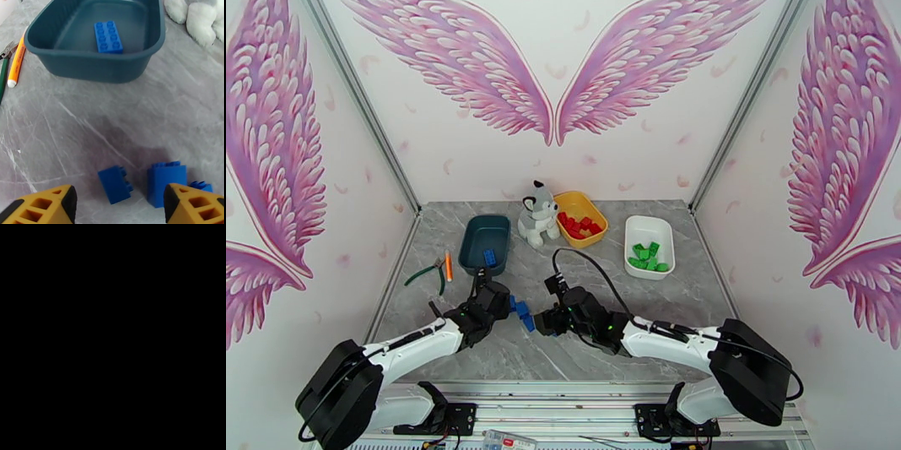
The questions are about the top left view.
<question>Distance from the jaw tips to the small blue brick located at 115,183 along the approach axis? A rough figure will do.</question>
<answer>~1 in</answer>
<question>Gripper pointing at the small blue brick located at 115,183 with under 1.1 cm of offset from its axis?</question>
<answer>no</answer>
